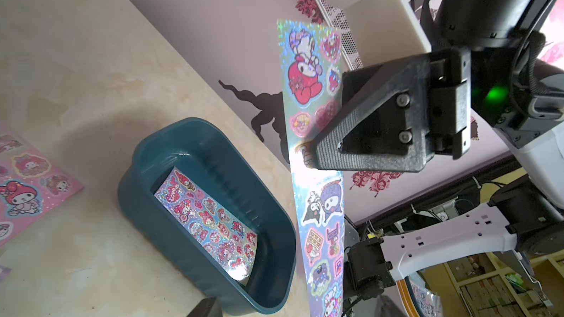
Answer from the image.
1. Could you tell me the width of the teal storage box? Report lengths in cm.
16.7
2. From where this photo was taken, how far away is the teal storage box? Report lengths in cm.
35.3
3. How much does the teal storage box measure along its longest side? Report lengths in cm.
24.1
